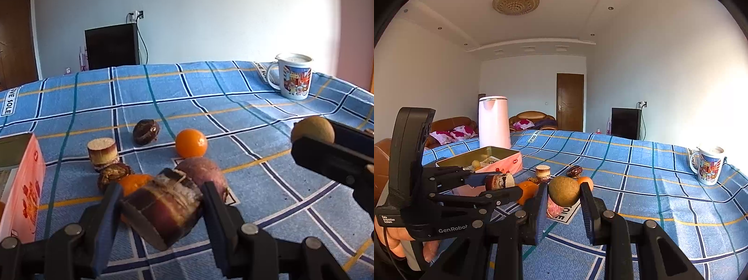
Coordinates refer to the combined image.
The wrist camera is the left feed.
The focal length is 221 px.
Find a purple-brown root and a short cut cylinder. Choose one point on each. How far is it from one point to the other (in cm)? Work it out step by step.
Purple-brown root: pixel (202, 173), depth ≈ 15.7 cm
Short cut cylinder: pixel (103, 150), depth ≈ 23.1 cm
Difference in the image plane ≈ 9.3 cm
Depth difference = 23.1 - 15.7 = 7.4 cm
Total distance = √(difference in the image plane² + depth difference²) = √(9.3² + 7.4²) = 11.9 cm
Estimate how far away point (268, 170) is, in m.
0.23
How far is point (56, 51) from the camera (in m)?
3.06
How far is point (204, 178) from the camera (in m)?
0.15
